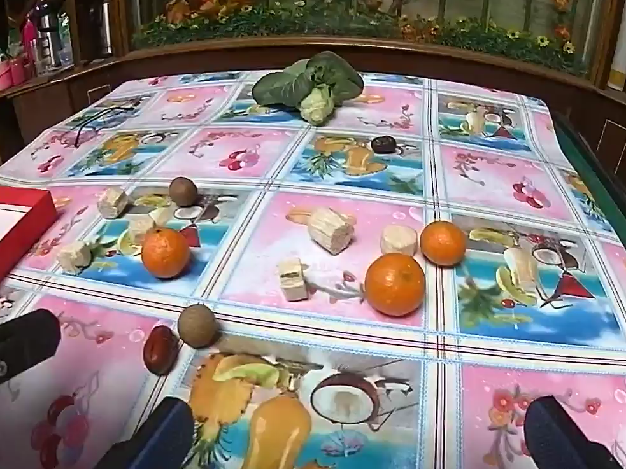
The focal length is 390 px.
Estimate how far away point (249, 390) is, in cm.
18.6
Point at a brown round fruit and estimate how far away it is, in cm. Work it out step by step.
Location: (197, 322)
Endpoints: (187, 306), (207, 346)
Size in the image = √((207 - 187)² + (346 - 306)²) = 45 px
Physical size ≈ 2.4 cm
Distance = focal length × physical size / size in the image = 390 × 2.4 / 45 = 20.8 cm
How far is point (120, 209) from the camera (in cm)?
28.7
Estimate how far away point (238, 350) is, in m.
0.20
